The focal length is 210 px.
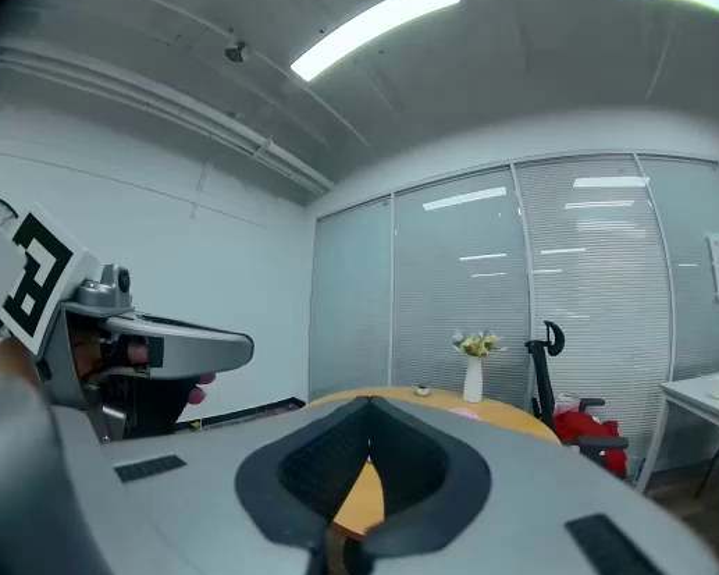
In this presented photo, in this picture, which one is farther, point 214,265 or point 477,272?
point 214,265

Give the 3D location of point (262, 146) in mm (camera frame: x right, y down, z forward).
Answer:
(-945, -1347, 1725)

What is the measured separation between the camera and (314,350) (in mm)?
2271

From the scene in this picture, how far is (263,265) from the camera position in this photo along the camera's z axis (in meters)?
2.143

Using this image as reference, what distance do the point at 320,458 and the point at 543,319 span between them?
5.181ft

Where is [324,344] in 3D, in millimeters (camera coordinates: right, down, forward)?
(-376, 610, 2191)

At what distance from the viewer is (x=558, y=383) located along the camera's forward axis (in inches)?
36.23

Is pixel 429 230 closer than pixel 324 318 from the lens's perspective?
Yes

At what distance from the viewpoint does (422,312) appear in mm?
1614

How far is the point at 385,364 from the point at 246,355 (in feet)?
5.754

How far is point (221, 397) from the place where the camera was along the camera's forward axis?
1.629 meters

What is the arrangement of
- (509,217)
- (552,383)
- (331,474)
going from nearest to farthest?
(331,474)
(552,383)
(509,217)

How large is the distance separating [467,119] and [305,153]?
1.974m

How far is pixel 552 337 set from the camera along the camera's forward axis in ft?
3.038

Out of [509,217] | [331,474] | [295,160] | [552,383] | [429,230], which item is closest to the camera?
[331,474]

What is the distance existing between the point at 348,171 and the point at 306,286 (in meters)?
1.461

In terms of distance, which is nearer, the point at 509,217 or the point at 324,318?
the point at 509,217

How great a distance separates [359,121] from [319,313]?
2363 mm

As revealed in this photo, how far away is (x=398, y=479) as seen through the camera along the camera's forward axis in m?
0.073

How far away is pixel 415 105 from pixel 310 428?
289.4 centimetres

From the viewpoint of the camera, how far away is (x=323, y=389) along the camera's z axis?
2.125 meters

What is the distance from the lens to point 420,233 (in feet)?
5.606

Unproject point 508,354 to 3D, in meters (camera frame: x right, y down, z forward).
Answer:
(1.004, 0.450, 1.185)
